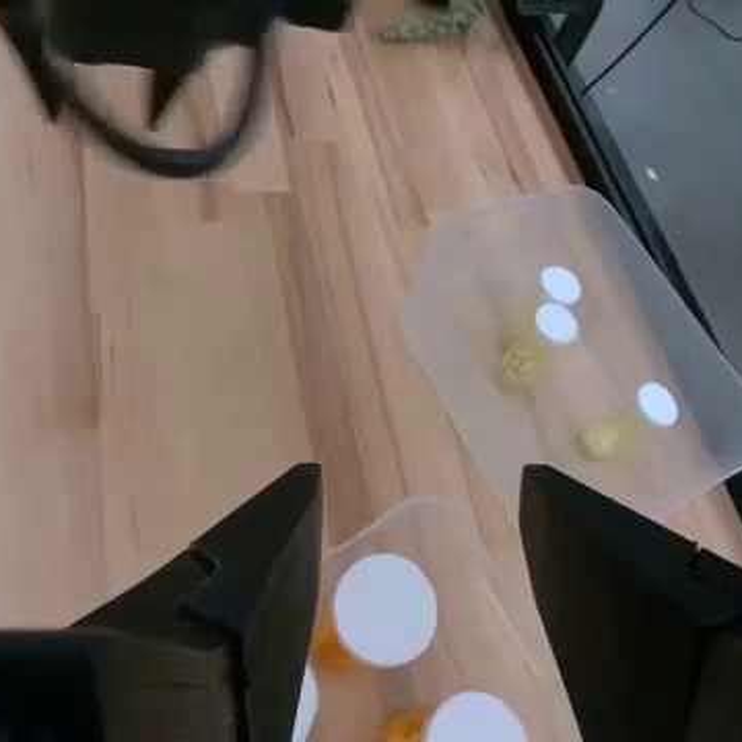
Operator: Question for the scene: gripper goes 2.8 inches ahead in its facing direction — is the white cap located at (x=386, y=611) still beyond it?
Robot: Yes
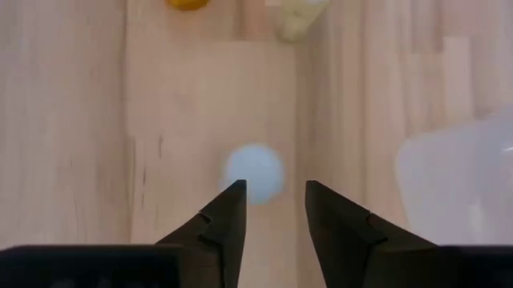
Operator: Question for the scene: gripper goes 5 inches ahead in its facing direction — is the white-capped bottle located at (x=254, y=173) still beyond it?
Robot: No
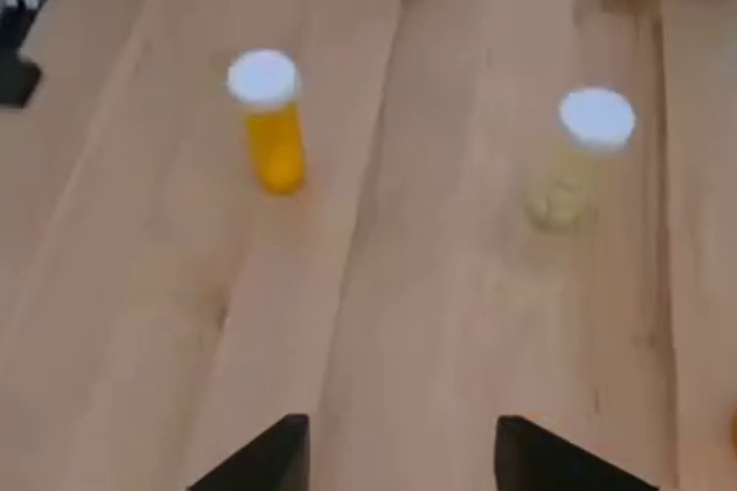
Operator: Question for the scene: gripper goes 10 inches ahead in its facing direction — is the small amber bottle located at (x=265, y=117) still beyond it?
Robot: No
